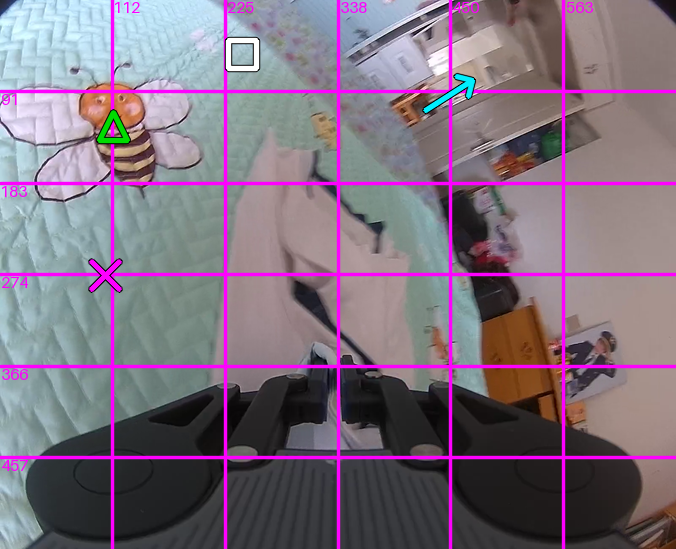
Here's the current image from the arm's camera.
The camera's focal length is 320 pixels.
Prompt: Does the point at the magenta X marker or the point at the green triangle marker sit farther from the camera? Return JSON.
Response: {"answer": "point at the green triangle marker"}

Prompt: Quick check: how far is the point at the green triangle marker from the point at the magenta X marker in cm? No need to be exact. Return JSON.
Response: {"answer_cm": 12}

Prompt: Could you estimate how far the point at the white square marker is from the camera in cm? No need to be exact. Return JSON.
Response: {"answer_cm": 37}

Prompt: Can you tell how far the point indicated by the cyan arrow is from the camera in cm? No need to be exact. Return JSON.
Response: {"answer_cm": 272}

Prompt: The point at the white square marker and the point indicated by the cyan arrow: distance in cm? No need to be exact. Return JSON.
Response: {"answer_cm": 352}

